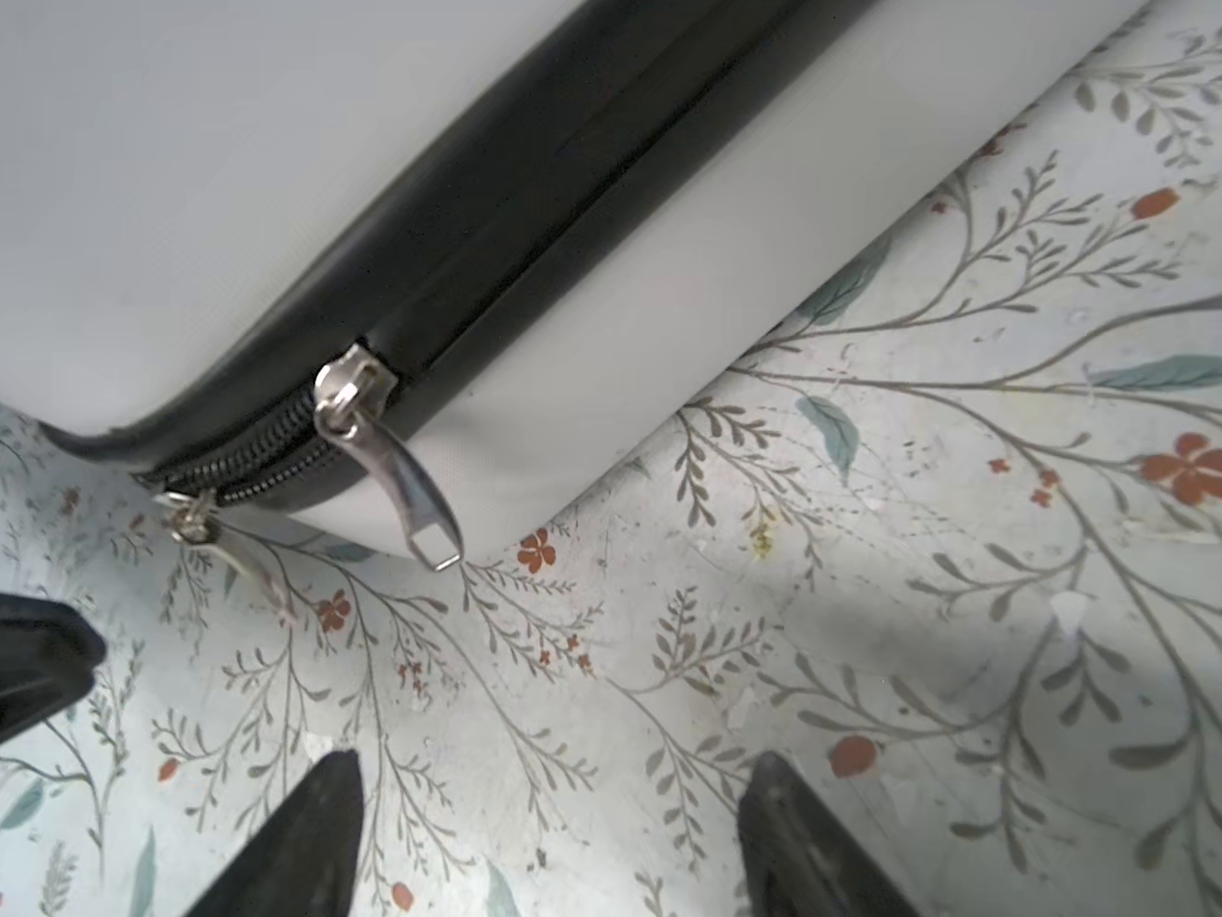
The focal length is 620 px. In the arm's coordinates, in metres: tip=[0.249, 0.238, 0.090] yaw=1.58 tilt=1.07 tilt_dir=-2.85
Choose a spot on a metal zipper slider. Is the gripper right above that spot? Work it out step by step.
Metal zipper slider: pixel (353, 383)
Where the gripper would land: (690, 803)
Offset right in the picture ≈ -0.019 m
Offset up in the picture ≈ 0.056 m
Picture right, in the arm's axes = (cos(yaw), sin(yaw)) = (cos(1.58), sin(1.58)) = (-0.009, 1.000)
Picture up, in the arm's axes = (-sin(yaw), cos(yaw)) = (-1.000, -0.009)
Move = offset right × picture right + offset up × picture up = -0.019 × (-0.009, 1.000) + 0.056 × (-1.000, -0.009) = (-0.056, -0.020) m
New position = tip + move = (0.249, 0.238) + (-0.056, -0.020) = (0.193, 0.218) m
Distance to move = √((-0.056)² + (-0.020)²) = 0.059 m
Lined up (within 0.02 m)? 0.059 ≥ 0.02, so no
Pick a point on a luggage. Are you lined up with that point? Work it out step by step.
Luggage: pixel (322, 190)
Where the gripper would land: (690, 803)
Offset right in the picture ≈ -0.008 m
Offset up in the picture ≈ 0.071 m
Picture right, in the arm's axes = (cos(yaw), sin(yaw)) = (cos(1.58), sin(1.58)) = (-0.009, 1.000)
Picture up, in the arm's axes = (-sin(yaw), cos(yaw)) = (-1.000, -0.009)
Move = offset right × picture right + offset up × picture up = -0.008 × (-0.009, 1.000) + 0.071 × (-1.000, -0.009) = (-0.071, -0.009) m
New position = tip + move = (0.249, 0.238) + (-0.071, -0.009) = (0.178, 0.229) m
Distance to move = √((-0.071)² + (-0.009)²) = 0.072 m
Lined up (within 0.02 m)? 0.072 ≥ 0.02, so no
